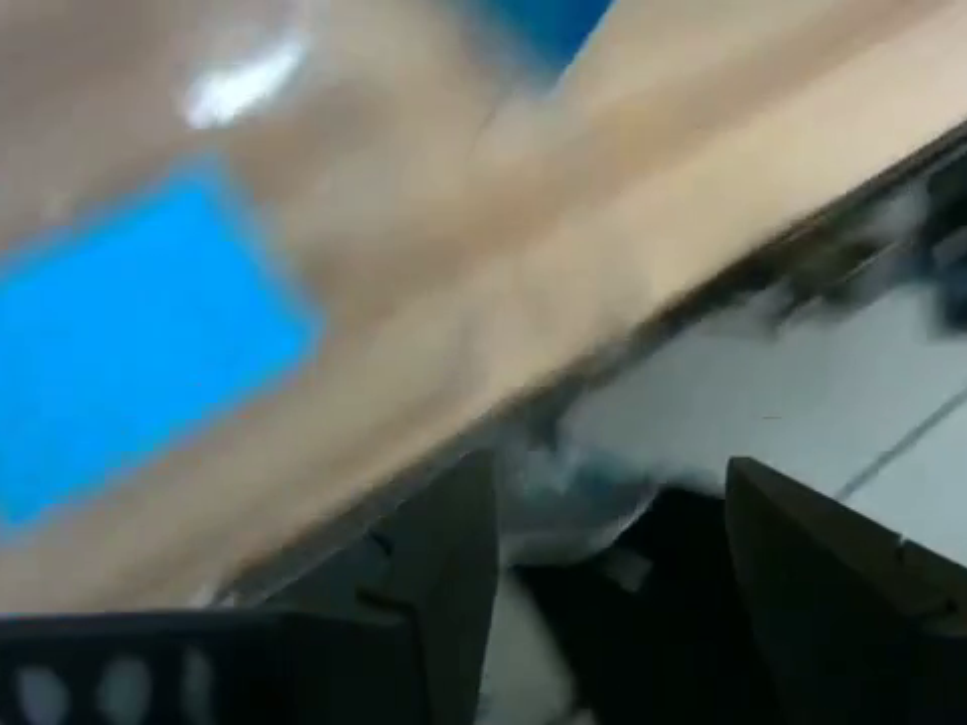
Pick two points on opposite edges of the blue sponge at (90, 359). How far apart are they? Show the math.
Real size ~ 7.0 cm
Opposite edges: (26, 248), (146, 455)
Apparent size = sqrt((146 - 26)**2 + (455 - 248)**2) = 239 px
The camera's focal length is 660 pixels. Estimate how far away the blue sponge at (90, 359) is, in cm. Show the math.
Distance from the camera = focal length * real size / apparent size = 660 * 7.0 / 239 = 19.3 cm
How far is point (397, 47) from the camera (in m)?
0.203
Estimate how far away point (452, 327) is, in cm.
25.6
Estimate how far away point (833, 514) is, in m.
0.082
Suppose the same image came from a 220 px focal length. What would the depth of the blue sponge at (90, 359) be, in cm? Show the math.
Distance from the camera = focal length * real size / apparent size = 220 * 7.0 / 239 = 6.4 cm
